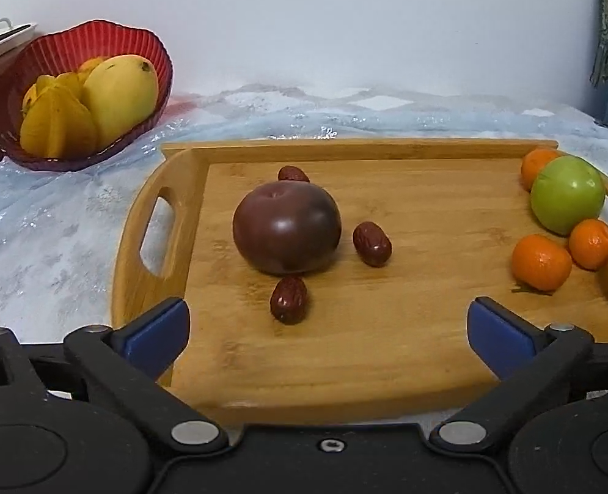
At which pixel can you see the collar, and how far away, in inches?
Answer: Collar not visible
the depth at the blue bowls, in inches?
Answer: Blue bowls not visible
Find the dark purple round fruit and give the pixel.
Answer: (286,227)
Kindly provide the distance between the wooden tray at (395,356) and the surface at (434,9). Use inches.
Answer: Roughly 23 in
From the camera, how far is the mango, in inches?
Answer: Roughly 15 in
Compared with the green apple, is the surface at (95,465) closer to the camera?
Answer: Yes
